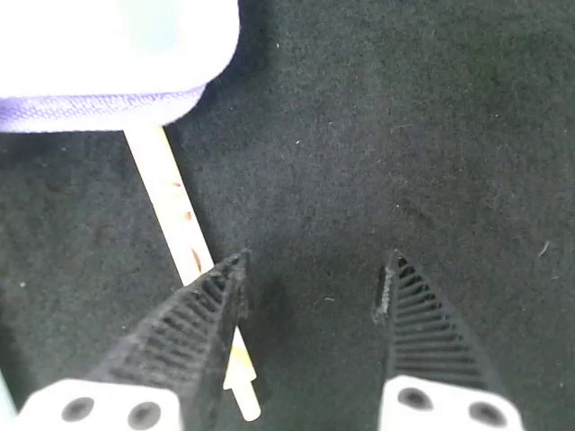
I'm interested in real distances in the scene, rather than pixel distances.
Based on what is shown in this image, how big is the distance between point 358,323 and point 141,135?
9.6 centimetres

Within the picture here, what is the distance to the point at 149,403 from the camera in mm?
74

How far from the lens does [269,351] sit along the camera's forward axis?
5.40 inches

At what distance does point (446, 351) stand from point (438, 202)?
0.07 meters

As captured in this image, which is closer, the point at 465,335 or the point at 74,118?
the point at 465,335

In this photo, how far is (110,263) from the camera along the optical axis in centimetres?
12.9

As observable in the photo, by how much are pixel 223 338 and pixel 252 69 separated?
88 millimetres

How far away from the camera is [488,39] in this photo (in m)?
0.15

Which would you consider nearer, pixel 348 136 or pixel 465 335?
pixel 465 335

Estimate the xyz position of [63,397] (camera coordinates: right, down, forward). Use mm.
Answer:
(-40, 34, 74)

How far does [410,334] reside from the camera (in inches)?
3.70

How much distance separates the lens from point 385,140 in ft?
0.47

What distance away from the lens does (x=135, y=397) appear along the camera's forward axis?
7.5 cm

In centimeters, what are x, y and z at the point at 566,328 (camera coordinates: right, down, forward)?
(10.4, 4.3, 14.9)

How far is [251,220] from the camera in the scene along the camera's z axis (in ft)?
0.44

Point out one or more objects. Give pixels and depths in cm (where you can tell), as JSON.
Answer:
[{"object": "pencil", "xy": [166, 193], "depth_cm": 13.2}, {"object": "pouch", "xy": [108, 54]}]

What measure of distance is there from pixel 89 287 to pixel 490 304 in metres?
0.14
